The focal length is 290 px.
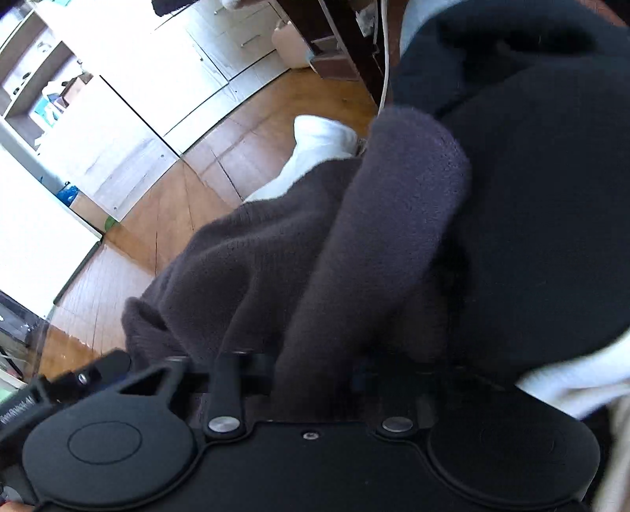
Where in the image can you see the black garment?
(551,177)

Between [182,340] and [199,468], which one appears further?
[182,340]

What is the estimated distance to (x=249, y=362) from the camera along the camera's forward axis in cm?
9.2

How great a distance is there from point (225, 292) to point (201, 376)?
7.9cm

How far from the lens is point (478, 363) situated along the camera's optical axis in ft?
0.30

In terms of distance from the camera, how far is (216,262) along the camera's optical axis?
0.16m

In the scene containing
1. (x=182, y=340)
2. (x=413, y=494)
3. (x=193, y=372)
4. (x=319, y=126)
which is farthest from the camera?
(x=319, y=126)

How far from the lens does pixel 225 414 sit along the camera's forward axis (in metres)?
0.06

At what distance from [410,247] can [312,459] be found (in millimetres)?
75

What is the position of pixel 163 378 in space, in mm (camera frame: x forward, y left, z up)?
(74, 42, -30)

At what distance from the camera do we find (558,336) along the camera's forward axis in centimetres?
7.1

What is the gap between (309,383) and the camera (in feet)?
0.29

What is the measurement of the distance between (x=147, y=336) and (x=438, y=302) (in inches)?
6.54

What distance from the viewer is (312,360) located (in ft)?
0.30

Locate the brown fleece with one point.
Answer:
[394,221]

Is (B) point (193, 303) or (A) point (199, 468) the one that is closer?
(A) point (199, 468)

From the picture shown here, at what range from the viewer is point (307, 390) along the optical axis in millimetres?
89

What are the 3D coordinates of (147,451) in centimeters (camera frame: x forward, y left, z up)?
(4.3, 3.2, -3.5)

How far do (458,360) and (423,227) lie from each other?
5.1 centimetres
